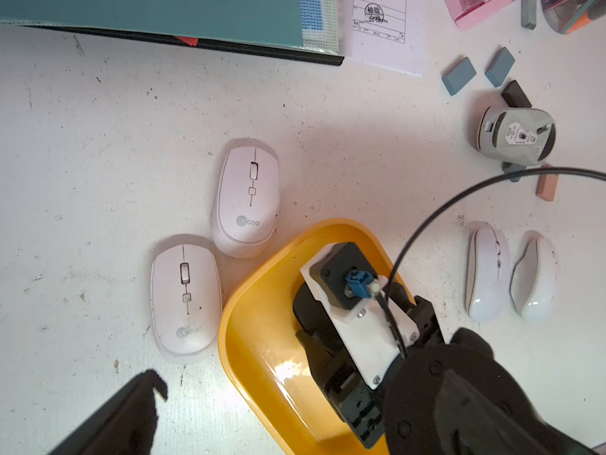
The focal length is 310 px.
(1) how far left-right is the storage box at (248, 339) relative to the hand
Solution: 4.6 cm left
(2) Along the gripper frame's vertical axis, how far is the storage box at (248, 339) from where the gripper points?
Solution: 15.1 cm down
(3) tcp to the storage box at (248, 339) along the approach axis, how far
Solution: 16.1 cm
